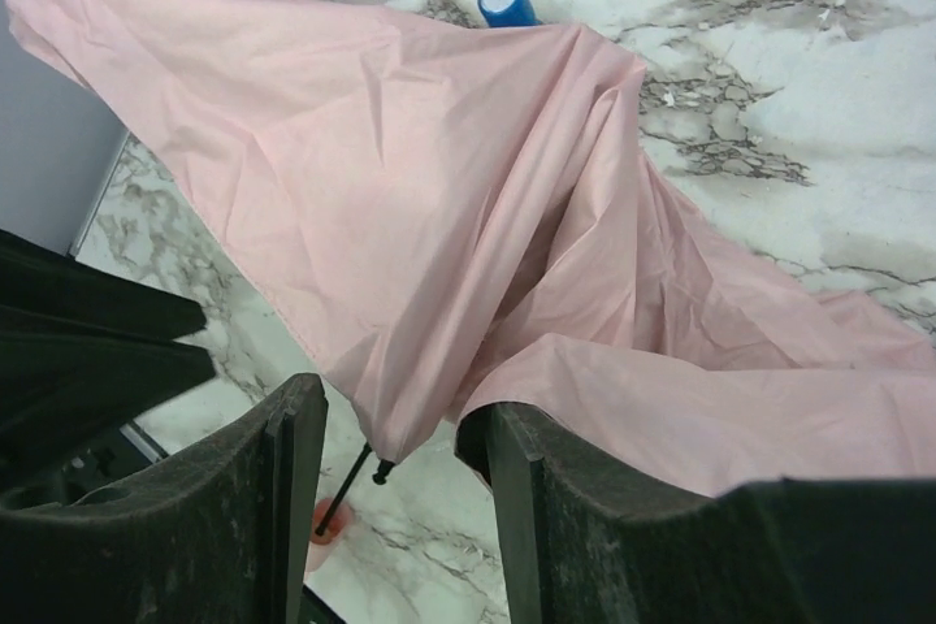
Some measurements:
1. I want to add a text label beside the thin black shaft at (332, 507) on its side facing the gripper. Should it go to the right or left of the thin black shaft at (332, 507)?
right
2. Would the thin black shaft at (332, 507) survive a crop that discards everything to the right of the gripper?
yes
